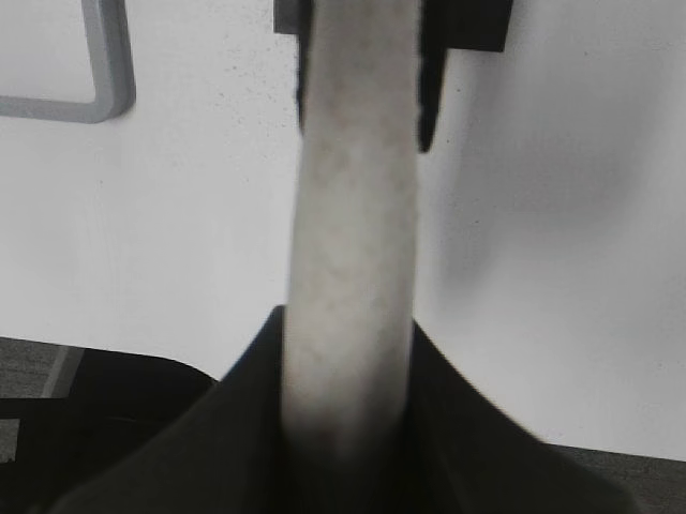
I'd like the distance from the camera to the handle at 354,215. Looks like 6.3 cm.
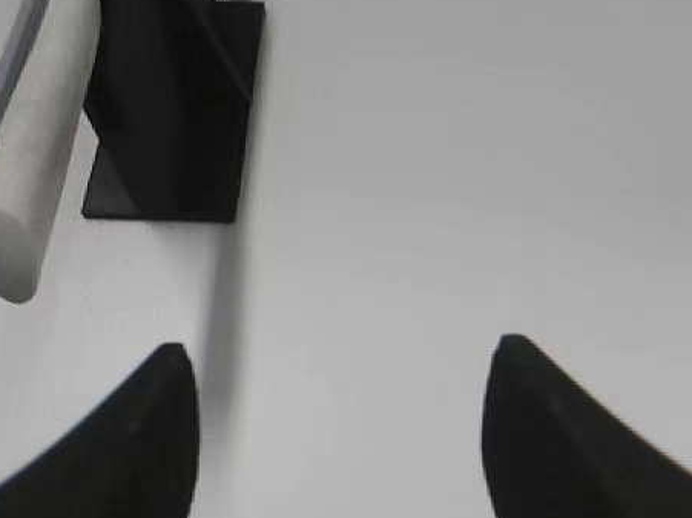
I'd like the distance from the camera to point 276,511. Looks like 32.4 cm.
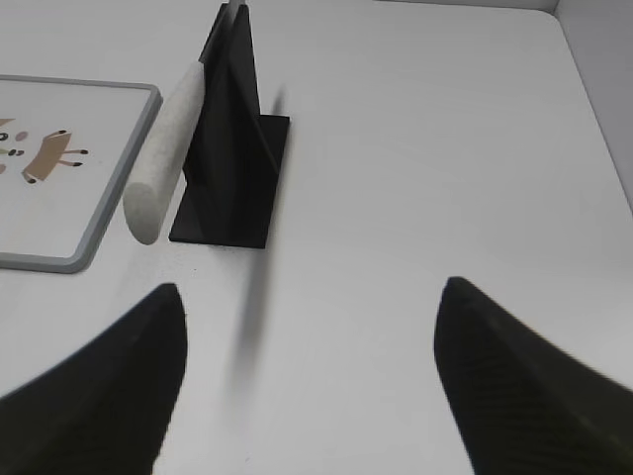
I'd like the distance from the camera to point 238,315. Looks like 35.7 cm.
